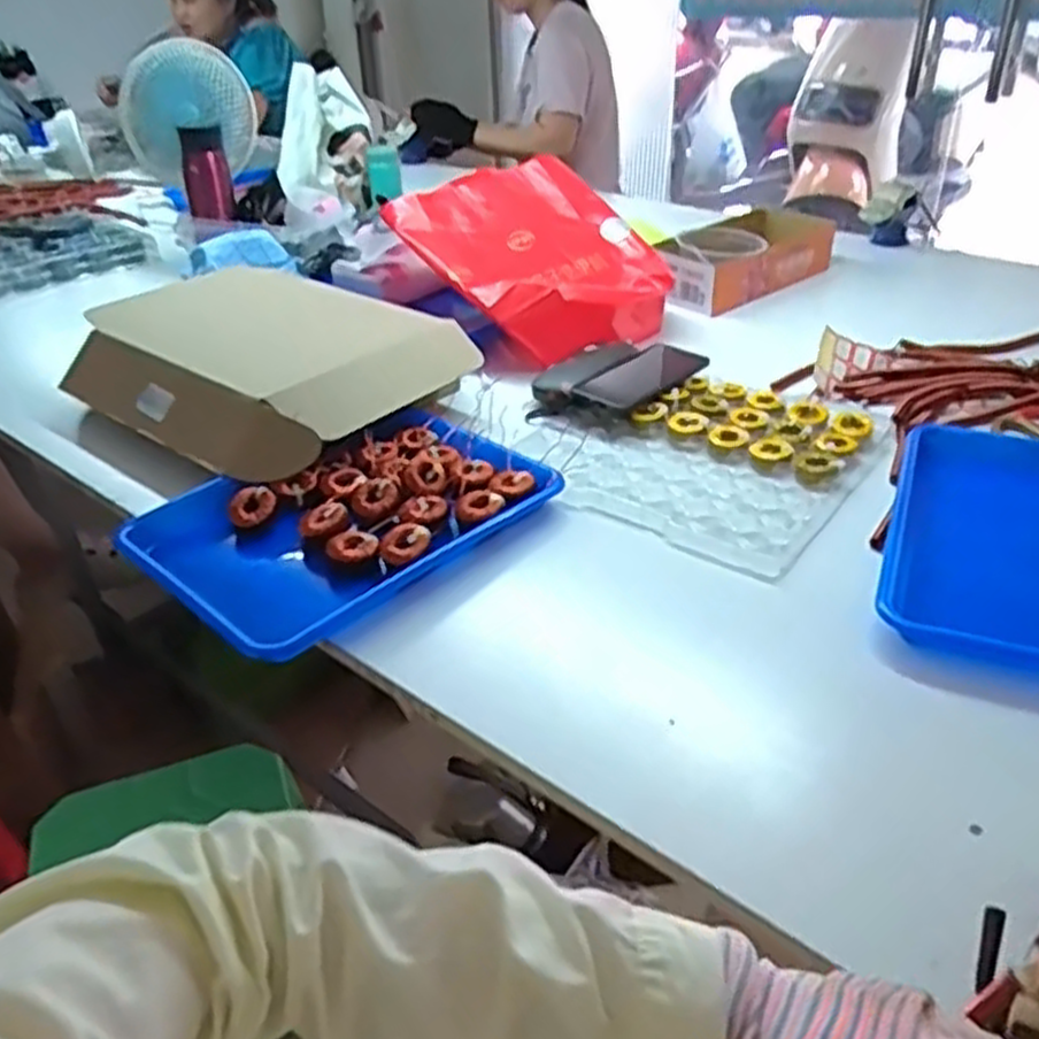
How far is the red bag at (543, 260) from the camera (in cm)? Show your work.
Opposite edges: (382, 208), (659, 331)
True size ~ 39.4 cm
Size in the image = sqrt((659 - 382)**2 + (331 - 208)**2) = 303 px
Focal length ~ 890 px
Depth = focal length * true size / size in the image = 890 * 39.4 / 303 = 115.7 cm
